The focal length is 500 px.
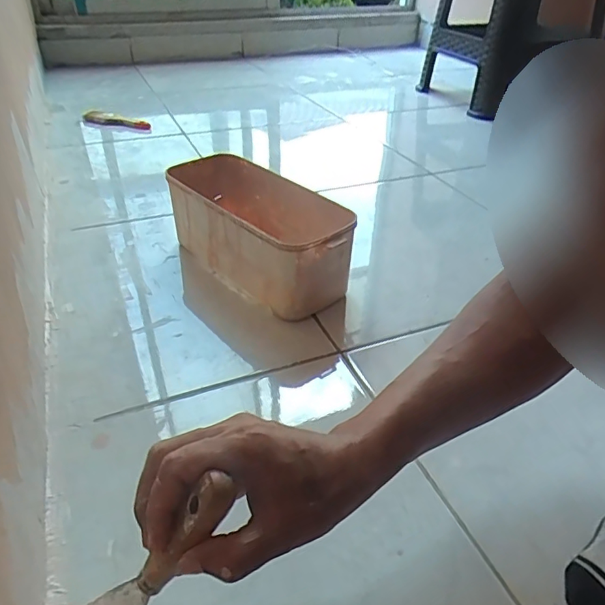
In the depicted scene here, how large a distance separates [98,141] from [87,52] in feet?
2.08

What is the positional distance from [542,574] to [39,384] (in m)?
0.46

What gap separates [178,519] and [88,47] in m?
1.66

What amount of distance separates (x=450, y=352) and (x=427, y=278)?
341mm

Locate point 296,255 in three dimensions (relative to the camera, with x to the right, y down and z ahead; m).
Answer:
(-0.007, -0.051, 0.543)

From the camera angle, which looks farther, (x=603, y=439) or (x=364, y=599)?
(x=603, y=439)

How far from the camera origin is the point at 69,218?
79.8cm

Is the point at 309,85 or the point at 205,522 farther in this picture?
the point at 309,85

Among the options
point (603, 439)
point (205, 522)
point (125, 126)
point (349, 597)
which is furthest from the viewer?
point (125, 126)

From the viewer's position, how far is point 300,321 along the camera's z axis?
0.61m

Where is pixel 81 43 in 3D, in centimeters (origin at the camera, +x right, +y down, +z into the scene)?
(-66.4, -77.7, 151.3)

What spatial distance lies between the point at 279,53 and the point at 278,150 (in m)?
0.57

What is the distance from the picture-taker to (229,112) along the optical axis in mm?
1765

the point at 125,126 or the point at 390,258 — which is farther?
the point at 125,126

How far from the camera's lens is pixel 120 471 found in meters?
0.44

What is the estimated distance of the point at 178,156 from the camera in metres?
1.11

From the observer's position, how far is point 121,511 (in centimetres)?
41.0

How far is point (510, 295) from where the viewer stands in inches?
14.82

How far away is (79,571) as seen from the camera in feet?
1.22

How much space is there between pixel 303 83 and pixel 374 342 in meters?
1.31

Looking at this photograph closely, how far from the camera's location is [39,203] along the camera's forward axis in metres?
0.80

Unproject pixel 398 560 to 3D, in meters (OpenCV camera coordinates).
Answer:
(0.073, 0.197, 0.384)

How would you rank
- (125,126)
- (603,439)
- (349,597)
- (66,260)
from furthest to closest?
1. (125,126)
2. (66,260)
3. (603,439)
4. (349,597)
